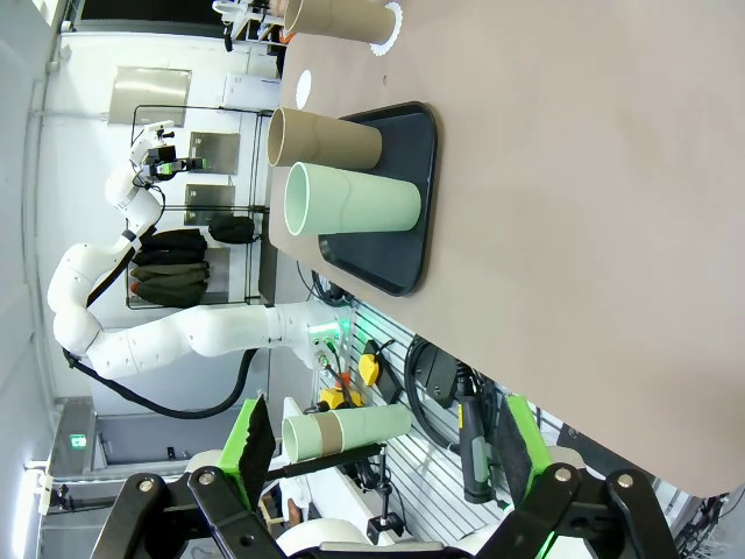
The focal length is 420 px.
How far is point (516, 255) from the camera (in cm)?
40.1
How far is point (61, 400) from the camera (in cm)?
380.0
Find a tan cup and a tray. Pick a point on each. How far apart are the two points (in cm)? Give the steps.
Tan cup: at (332, 140), depth ≈ 57.0 cm
Tray: at (396, 262), depth ≈ 58.9 cm
Offset across the image ≈ 19.6 cm
Depth offset = 58.9 − 57.0 = 1.9 cm
Straight-line distance = √(offset across the image² + depth offset²) = √(19.6² + 1.9²) = 19.7 cm
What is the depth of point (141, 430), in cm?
430.1
